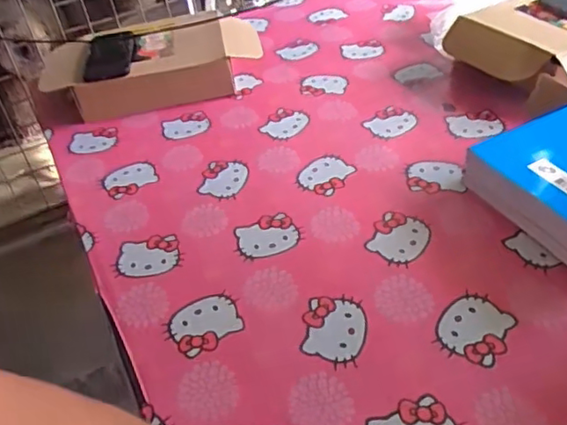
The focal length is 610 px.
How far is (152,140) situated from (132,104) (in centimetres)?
10.9

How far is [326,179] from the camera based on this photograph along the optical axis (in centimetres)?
86.6

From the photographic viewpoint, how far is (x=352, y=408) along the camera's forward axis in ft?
1.935

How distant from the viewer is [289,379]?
62.1 centimetres

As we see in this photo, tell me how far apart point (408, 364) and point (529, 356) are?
0.397ft

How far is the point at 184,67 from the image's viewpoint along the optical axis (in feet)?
3.428

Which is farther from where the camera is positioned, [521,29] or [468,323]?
[521,29]

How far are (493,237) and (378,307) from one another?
18.1 cm

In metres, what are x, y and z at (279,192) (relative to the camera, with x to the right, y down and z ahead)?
(-0.006, -0.028, 0.854)

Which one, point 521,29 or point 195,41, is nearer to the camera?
point 521,29

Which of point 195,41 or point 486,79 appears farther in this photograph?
point 195,41

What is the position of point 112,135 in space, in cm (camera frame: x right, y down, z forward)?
(-29.0, -13.0, 103.5)

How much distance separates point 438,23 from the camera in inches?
44.17

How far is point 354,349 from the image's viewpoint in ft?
2.107

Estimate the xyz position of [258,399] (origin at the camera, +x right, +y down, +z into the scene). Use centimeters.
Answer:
(-2.4, 18.5, 60.7)

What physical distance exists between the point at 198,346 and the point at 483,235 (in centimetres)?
36.6

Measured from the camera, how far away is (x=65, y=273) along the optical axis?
1.507 meters

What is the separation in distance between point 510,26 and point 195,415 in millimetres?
809

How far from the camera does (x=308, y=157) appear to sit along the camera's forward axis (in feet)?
2.988

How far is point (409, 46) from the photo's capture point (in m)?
1.142

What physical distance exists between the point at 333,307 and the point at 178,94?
54.8 cm

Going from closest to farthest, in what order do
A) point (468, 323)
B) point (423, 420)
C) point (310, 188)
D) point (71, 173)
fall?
point (423, 420), point (468, 323), point (310, 188), point (71, 173)

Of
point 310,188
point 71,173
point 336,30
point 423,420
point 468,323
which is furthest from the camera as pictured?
point 336,30
